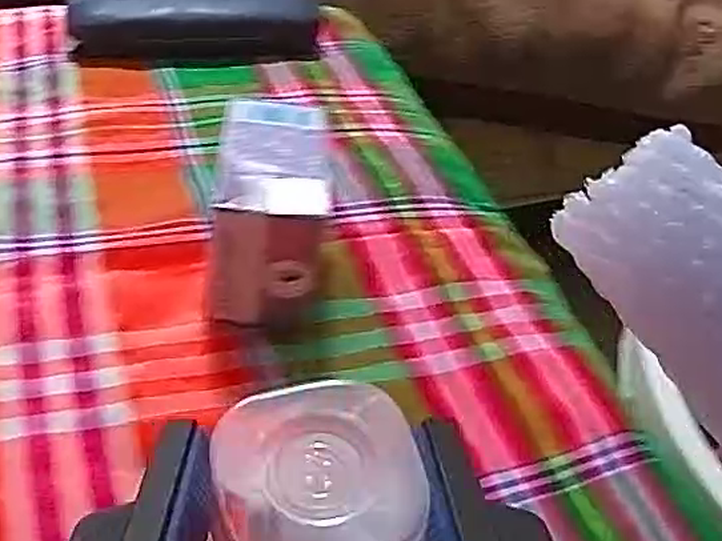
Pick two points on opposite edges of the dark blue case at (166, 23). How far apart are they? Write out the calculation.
Physical size ~ 14.2 cm
Opposite edges: (67, 23), (319, 23)
Size in the image = 319 - 67 = 252 px
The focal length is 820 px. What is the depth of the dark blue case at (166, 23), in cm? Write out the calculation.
Depth = focal length * physical size / size in the image = 820 * 14.2 / 252 = 46.2 cm
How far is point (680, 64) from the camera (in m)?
0.836
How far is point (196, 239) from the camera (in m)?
0.321
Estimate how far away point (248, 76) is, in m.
0.434
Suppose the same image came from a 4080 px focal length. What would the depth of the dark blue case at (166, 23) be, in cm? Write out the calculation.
Depth = focal length * physical size / size in the image = 4080 * 14.2 / 252 = 229.9 cm
